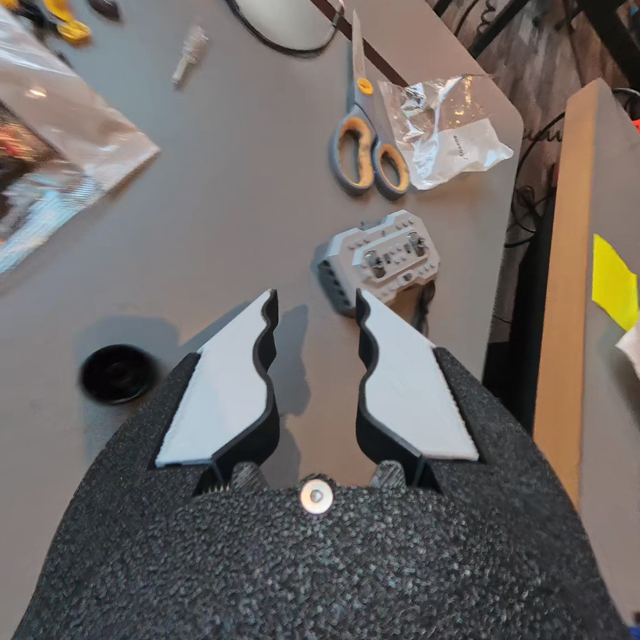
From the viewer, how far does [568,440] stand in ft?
0.663

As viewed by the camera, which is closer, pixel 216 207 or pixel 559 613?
pixel 559 613

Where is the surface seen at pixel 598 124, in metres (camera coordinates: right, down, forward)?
(0.330, -0.233, 0.328)

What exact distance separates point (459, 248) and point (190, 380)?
0.310 metres

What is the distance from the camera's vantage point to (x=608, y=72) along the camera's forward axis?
2863mm

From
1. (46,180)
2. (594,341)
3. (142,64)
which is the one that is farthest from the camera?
(594,341)

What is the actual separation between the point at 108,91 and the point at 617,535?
0.454 metres

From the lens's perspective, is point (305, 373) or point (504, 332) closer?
point (305, 373)

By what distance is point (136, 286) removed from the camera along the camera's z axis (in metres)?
0.164

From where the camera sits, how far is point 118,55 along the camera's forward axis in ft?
0.596

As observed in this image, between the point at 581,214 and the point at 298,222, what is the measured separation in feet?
0.947

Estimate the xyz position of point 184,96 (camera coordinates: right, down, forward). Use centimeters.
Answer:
(-9.7, -16.0, 19.7)

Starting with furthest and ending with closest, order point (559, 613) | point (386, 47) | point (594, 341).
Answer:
point (386, 47), point (594, 341), point (559, 613)

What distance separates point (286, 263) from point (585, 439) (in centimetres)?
25.3

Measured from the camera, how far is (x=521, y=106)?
6.294 ft

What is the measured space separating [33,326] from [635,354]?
1.329 feet

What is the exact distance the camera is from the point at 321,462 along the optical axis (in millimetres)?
195

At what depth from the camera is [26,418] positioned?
0.441 feet

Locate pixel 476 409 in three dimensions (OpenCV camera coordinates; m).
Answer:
(0.042, 0.024, 0.074)

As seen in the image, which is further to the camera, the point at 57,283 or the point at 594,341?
the point at 594,341

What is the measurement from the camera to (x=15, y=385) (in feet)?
0.442

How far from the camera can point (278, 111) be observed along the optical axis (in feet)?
0.757

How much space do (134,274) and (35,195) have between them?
5.9 centimetres
